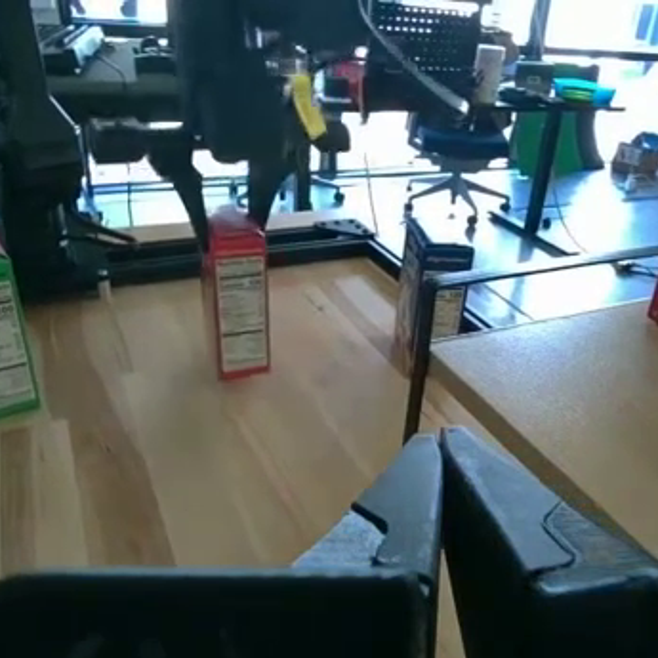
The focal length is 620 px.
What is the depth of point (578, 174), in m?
4.290
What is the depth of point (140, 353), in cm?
55.3
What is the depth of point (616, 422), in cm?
25.4
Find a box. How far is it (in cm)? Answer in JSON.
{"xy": [235, 296], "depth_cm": 48.9}
